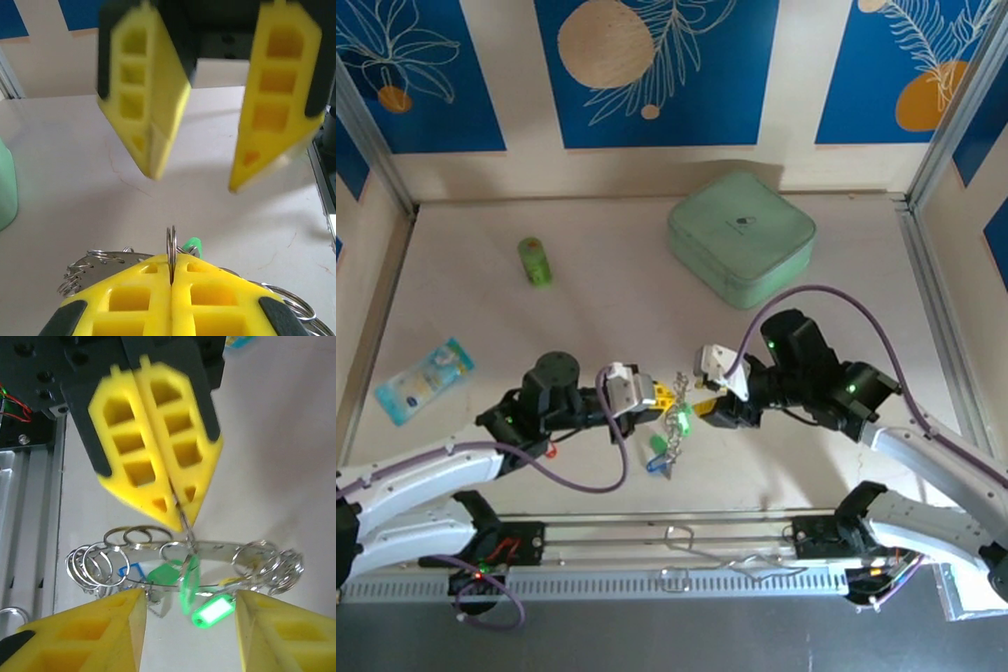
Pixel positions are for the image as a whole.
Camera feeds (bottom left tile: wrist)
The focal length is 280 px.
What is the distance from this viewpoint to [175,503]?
0.108m

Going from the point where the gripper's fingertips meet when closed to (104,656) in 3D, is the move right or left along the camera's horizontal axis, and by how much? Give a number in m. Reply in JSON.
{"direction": "left", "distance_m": 0.021}

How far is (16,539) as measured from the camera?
1.036 feet

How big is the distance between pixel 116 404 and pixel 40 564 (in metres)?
0.253

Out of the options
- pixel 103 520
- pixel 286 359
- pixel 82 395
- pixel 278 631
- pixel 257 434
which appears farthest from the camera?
pixel 286 359

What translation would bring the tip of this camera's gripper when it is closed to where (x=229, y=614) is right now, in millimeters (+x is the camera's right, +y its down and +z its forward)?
(53, 77, 175)

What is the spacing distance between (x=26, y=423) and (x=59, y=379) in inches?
12.12

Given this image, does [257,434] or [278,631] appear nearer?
[278,631]

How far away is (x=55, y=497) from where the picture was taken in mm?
340

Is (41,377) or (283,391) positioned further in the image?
(283,391)

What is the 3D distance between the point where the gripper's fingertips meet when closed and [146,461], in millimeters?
53

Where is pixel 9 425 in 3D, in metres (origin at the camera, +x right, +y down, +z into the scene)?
(-0.211, -0.106, 0.382)

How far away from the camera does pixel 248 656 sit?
77 mm

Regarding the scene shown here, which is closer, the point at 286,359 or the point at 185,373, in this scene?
the point at 185,373

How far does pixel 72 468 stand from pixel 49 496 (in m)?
0.045

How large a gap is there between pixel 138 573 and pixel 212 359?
0.213 m

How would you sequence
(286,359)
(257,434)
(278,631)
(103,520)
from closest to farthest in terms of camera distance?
(278,631) → (103,520) → (257,434) → (286,359)

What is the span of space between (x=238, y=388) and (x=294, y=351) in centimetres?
15.3

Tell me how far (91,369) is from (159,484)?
0.050 metres

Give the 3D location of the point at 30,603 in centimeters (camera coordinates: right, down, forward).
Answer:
(-13.6, 9.9, 28.3)

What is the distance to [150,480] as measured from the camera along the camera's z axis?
0.116 meters

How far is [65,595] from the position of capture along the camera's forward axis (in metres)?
0.285

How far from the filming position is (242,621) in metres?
0.084

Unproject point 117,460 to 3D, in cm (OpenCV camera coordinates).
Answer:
(-1.9, -1.6, 10.3)

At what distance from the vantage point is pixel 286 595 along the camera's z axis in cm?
27.5

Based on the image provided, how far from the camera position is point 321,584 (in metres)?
0.279

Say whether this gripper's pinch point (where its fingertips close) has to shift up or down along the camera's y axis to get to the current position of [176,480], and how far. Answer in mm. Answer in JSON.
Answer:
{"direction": "up", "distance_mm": 43}
